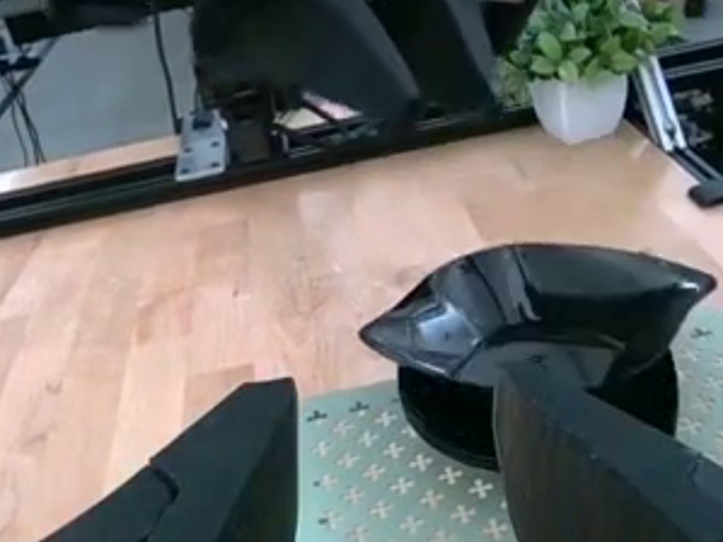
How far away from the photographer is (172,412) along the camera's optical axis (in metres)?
0.52

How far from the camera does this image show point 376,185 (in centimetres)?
73.7

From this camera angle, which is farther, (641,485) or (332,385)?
(332,385)

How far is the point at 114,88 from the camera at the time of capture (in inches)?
151.87

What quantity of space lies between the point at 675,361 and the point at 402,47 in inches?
5.82

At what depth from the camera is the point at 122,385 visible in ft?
1.79

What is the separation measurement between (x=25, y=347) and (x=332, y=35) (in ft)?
1.60

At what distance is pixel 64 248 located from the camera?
0.73m

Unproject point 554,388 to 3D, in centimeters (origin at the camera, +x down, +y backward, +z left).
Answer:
(1.4, -9.7, -2.3)

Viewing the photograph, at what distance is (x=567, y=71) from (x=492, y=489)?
504mm

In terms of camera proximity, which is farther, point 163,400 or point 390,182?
point 390,182

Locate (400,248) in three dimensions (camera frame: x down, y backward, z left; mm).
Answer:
(-19, -639, -30)

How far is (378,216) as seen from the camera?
68.7 centimetres

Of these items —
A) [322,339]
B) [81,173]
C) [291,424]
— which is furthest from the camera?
[81,173]

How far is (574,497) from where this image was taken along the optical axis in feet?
0.27

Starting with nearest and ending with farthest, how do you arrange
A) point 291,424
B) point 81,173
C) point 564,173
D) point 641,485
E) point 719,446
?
point 641,485
point 291,424
point 719,446
point 564,173
point 81,173

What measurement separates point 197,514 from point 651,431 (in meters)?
0.05

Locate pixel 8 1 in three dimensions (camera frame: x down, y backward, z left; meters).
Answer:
(-0.402, -1.123, 0.527)

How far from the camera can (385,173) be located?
759 mm

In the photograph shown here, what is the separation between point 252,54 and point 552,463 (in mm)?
181

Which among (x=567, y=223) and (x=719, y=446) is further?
(x=567, y=223)

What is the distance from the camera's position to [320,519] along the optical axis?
25.1 centimetres
